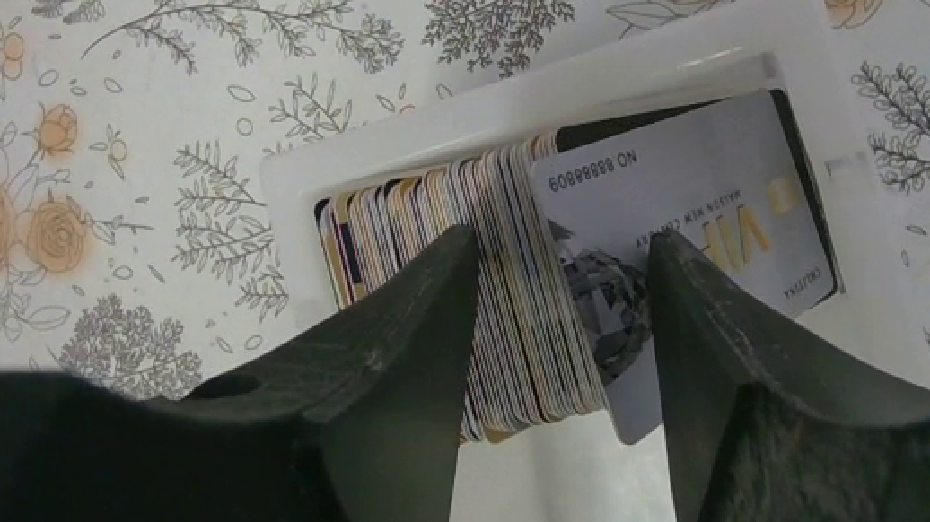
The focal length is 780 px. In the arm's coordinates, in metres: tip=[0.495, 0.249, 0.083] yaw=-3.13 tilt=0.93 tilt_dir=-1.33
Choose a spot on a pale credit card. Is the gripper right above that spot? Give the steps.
Pale credit card: pixel (693, 174)
Going straight down, the gripper lands at: (561, 244)
Offset right in the image ≈ 0.022 m
Offset up in the image ≈ 0.013 m
Image right, in the arm's axes = (cos(yaw), sin(yaw)) = (cos(-3.13), sin(-3.13)) = (-1.000, -0.012)
Image up, in the arm's axes = (-sin(yaw), cos(yaw)) = (0.012, -1.000)
Move = offset right × image right + offset up × image up = 0.022 × (-1.000, -0.012) + 0.013 × (0.012, -1.000) = (-0.022, -0.013) m
Target = tip + move = (0.495, 0.249) + (-0.022, -0.013) = (0.473, 0.236) m
Distance to move = √((-0.022)² + (-0.013)²) = 0.026 m
Lined up (within 0.02 m)? 0.026 ≥ 0.02, so no
